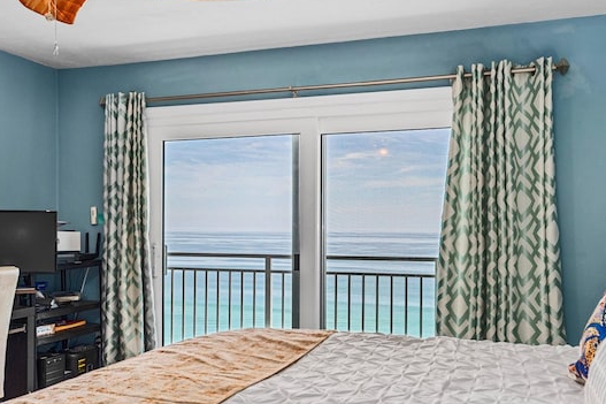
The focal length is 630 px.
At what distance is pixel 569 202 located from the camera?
3754mm

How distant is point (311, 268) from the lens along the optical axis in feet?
13.9

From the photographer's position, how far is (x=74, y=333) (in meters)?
4.33

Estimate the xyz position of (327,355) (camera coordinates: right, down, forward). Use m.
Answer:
(0.09, 0.59, 2.40)

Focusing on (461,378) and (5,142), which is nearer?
(461,378)

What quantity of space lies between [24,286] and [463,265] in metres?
2.98

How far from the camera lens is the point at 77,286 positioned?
4.81m

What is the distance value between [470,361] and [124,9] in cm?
268

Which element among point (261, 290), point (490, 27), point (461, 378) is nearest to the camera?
point (461, 378)

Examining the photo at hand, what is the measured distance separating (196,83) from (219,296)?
66.6 inches

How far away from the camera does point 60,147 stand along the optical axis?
4.90 metres

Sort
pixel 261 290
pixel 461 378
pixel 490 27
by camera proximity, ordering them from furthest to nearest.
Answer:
pixel 261 290 > pixel 490 27 > pixel 461 378

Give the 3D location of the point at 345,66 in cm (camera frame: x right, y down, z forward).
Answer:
(28, -90, 421)

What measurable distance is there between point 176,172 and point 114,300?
104cm

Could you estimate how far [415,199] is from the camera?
4.10 m

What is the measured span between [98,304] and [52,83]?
1753 millimetres

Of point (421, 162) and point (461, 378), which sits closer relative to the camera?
point (461, 378)

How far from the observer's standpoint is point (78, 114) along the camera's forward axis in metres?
4.87

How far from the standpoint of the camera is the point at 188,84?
4581 mm

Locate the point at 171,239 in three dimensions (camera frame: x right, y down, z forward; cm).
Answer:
(-97, 28, 465)

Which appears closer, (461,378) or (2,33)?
(461,378)

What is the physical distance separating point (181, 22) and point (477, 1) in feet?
5.67

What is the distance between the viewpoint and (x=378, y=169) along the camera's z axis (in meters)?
4.19
